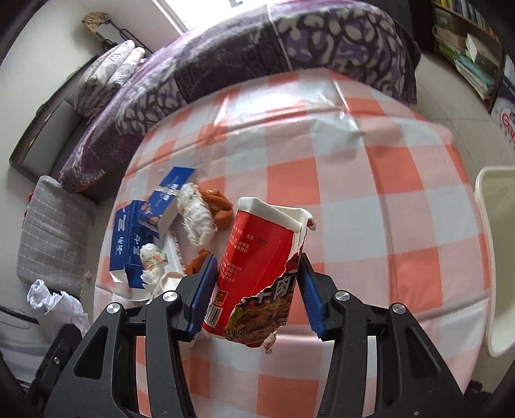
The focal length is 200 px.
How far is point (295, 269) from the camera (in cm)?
10.4
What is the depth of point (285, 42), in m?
0.289
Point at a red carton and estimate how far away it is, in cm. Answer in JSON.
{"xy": [253, 294], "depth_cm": 9.8}
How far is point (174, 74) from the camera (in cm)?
37.0
